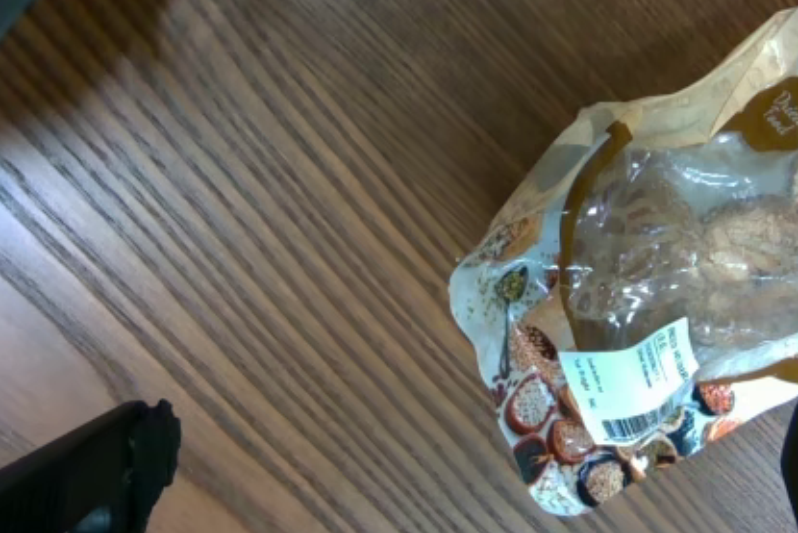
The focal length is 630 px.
In this image, the depth of the snack bag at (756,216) is roughly 17 cm.
Measured from the camera, the white barcode sticker is 18 cm away.
In the left-right direction, the snack bag is displaced from the claw by 8 cm to the right.
The lateral offset of the white barcode sticker from the gripper fingertips is 5 cm to the right.
